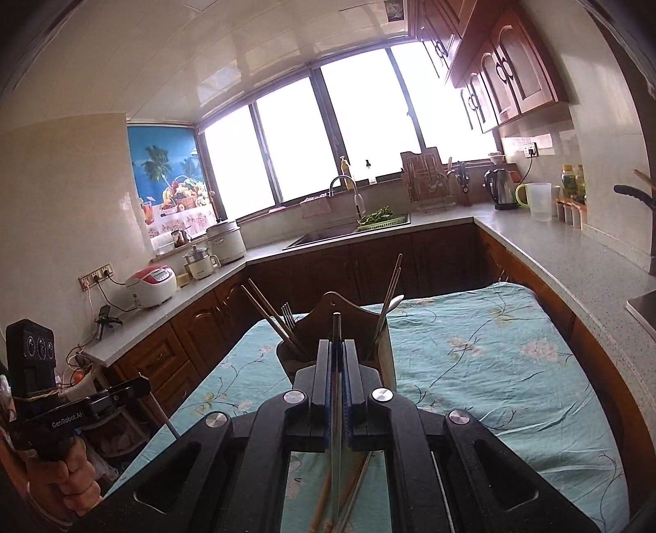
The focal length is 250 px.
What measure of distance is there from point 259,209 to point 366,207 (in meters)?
1.079

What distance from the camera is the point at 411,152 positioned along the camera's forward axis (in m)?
1.511

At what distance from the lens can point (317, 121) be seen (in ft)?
6.005

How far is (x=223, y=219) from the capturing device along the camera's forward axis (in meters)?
2.375

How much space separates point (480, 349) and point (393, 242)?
98.2 cm

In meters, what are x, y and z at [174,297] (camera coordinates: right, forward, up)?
(-0.946, 1.292, -0.093)

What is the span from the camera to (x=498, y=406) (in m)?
0.270

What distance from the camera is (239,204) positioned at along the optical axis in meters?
2.321

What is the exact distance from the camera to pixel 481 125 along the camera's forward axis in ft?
3.789

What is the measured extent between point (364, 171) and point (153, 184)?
1.749 metres

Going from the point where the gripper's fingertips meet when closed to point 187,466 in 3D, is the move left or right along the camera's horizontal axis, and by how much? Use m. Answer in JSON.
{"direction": "left", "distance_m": 0.044}

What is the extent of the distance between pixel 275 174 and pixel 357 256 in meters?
1.278

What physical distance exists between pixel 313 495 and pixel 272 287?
1.480m

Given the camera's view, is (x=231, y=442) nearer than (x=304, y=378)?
Yes

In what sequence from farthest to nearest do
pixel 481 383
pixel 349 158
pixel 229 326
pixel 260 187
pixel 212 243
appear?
1. pixel 260 187
2. pixel 349 158
3. pixel 212 243
4. pixel 229 326
5. pixel 481 383

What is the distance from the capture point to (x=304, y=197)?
6.875 ft

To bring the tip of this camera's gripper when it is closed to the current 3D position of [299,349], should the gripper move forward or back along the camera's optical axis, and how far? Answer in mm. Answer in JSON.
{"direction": "forward", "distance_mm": 234}

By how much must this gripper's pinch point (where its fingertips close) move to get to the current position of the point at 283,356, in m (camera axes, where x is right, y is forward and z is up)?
(-0.072, 0.219, -0.071)

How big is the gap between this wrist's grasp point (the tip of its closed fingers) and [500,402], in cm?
31.8

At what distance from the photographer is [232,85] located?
1582 millimetres

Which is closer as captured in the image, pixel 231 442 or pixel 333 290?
pixel 231 442

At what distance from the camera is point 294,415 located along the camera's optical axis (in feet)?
0.246

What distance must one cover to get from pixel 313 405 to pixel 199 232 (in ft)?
7.896

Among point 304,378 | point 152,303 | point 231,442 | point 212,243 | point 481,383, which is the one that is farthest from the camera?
point 212,243

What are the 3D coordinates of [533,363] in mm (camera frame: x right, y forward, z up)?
(336, 307, -137)

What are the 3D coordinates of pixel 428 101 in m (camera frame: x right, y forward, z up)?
(0.761, 1.522, 1.428)

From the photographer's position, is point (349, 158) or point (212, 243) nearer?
point (212, 243)
